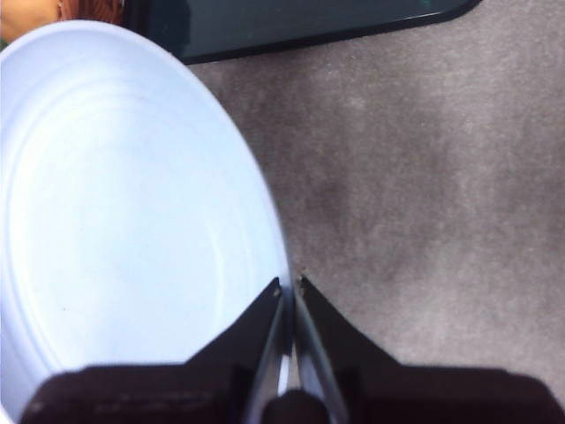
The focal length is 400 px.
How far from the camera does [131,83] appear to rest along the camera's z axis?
156 millimetres

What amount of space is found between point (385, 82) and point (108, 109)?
14.0 cm

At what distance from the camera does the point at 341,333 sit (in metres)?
0.09

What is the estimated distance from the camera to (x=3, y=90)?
0.17 m

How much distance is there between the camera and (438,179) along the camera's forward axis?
0.648ft

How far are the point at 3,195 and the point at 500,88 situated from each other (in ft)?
0.80

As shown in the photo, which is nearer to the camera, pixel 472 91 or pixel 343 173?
pixel 472 91

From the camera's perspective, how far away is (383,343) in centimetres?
20.5

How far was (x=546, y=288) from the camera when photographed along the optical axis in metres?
0.17

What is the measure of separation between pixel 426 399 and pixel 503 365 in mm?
152

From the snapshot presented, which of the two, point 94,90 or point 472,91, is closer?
point 94,90

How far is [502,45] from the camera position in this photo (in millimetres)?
187

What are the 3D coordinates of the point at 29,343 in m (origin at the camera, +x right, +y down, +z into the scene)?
(-0.131, 0.067, 0.200)

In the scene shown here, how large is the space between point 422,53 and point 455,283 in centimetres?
11.8

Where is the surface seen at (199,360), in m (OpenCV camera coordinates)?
(-0.018, 0.030, 0.080)

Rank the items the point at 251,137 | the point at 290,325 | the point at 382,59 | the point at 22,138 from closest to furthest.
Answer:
the point at 290,325, the point at 22,138, the point at 382,59, the point at 251,137

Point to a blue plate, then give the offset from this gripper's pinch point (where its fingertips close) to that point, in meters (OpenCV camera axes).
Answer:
(115, 221), offset (-0.079, -0.025, 0.056)

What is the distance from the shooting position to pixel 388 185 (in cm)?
21.0
